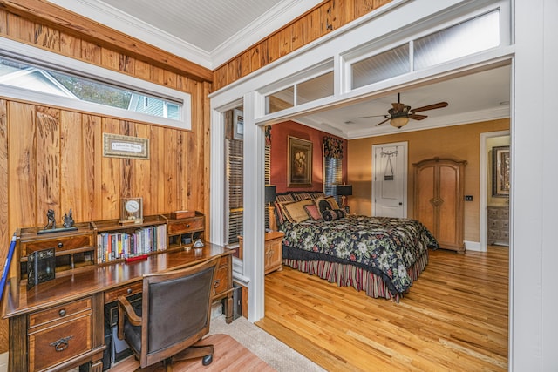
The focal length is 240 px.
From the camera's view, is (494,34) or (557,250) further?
(494,34)

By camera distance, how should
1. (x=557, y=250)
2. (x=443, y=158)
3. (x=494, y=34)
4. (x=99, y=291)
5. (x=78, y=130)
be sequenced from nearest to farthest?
(x=557, y=250) < (x=494, y=34) < (x=99, y=291) < (x=78, y=130) < (x=443, y=158)

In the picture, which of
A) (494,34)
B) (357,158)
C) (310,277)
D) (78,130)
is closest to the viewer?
(494,34)

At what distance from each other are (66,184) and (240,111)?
1.89m

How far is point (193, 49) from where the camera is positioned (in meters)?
2.72

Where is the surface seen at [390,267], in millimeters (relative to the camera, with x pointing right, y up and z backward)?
(1332, -972, -2842)

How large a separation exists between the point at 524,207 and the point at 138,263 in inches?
103

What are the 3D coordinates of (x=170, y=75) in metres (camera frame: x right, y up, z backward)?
(-1.24, 1.26, -2.71)

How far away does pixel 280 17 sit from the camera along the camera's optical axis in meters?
2.14

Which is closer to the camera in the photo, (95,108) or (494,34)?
(494,34)

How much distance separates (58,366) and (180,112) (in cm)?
244

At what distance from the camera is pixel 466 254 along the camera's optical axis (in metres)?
4.62

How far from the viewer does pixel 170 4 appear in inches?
81.2

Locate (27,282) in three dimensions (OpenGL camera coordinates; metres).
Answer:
(-1.65, -0.63, -1.55)

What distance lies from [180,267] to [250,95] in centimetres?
176

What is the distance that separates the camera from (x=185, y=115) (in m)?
2.87

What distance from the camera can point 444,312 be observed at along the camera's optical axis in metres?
2.57

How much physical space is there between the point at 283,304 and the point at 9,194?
105 inches

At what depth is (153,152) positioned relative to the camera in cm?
256

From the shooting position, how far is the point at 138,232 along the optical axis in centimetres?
220

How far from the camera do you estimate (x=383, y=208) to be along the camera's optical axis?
19.6ft

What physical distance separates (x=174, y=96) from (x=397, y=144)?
509cm
